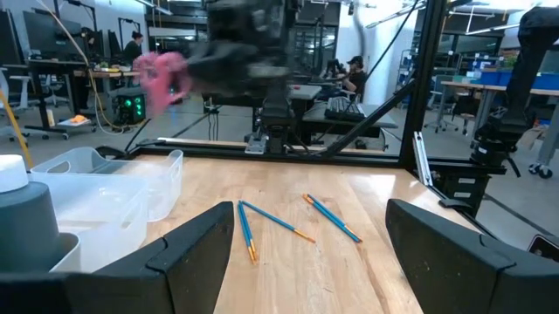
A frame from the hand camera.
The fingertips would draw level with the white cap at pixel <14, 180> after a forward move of 9.8 centimetres.
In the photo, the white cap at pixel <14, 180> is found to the left of the gripper.
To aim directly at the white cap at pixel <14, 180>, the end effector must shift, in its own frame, down.
